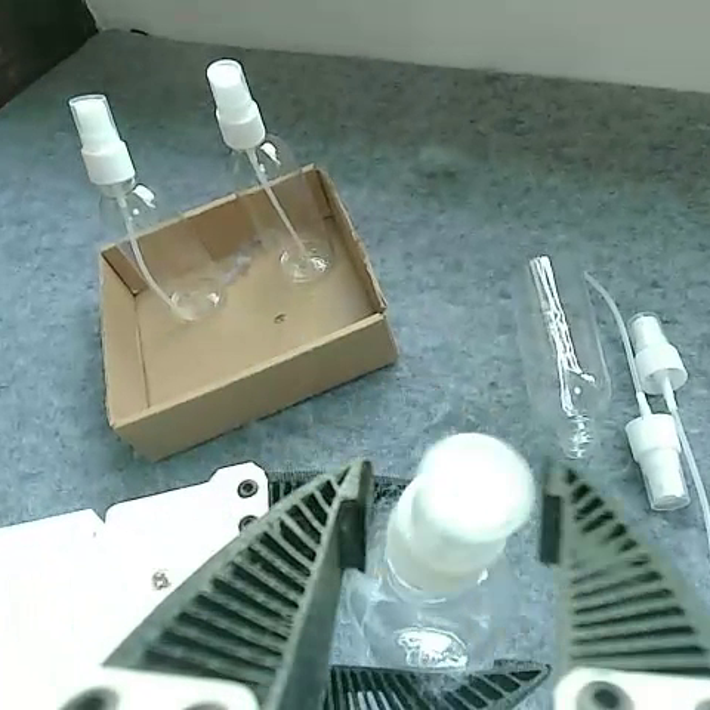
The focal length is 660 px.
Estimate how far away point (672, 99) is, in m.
0.47
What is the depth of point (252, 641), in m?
0.08
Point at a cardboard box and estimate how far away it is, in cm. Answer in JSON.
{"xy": [255, 376], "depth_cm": 34.7}
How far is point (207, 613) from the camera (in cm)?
8.6
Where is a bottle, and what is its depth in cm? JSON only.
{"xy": [265, 163], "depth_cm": 36.7}
